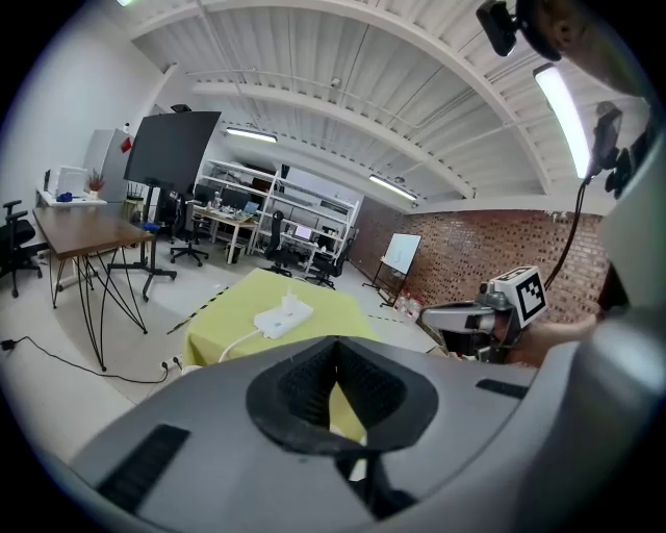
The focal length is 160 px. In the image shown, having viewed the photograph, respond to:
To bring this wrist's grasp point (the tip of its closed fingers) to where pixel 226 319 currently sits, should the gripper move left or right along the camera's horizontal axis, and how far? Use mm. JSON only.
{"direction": "left", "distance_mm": 304}

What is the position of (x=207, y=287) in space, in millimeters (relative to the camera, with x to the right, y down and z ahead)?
(-1461, 291, 1533)

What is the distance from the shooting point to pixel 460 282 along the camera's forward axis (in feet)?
7.203

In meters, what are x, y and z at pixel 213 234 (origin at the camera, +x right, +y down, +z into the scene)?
(-2.598, -0.613, 2.915)

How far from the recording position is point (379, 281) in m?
4.425

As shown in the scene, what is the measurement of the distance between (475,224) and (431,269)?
119.8 cm

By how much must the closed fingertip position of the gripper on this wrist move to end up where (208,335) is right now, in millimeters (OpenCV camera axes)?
(-306, 121, 188)

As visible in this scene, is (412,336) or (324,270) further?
(324,270)

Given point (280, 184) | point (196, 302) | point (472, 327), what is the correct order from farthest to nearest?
1. point (280, 184)
2. point (196, 302)
3. point (472, 327)

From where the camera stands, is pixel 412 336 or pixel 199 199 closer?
pixel 412 336

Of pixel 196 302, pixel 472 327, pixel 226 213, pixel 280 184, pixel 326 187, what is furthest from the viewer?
pixel 326 187

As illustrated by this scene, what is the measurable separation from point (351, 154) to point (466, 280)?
3323 mm

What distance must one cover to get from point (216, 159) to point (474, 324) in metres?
4.995

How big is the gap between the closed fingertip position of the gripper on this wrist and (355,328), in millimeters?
526

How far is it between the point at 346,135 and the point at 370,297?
11.016ft

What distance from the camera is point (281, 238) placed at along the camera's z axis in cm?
317.3

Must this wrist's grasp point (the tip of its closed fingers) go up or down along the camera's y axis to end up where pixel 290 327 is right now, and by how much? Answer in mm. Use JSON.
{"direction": "down", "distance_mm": 141}

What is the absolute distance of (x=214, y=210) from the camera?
2.379 metres

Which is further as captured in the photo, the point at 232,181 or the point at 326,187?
the point at 326,187

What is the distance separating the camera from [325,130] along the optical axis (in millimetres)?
2409

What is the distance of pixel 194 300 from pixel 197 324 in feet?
4.652

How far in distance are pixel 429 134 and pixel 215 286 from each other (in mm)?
3478

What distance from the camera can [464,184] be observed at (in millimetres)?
2230

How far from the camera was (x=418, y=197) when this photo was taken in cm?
372.3

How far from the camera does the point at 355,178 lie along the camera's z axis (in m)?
3.635

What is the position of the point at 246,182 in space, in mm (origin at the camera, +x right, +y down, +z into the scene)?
(-2397, -2208, 3727)

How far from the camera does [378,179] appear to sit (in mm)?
2899
